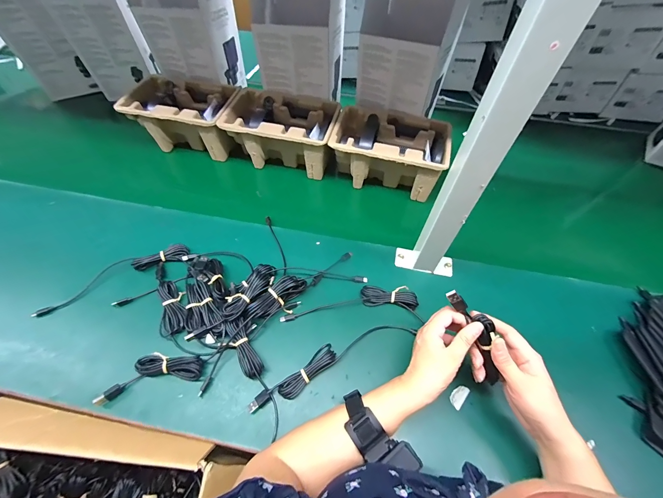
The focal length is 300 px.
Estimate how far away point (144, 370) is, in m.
0.398
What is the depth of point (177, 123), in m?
0.629
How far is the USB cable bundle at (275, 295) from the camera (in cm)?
47.0
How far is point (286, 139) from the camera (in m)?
0.606
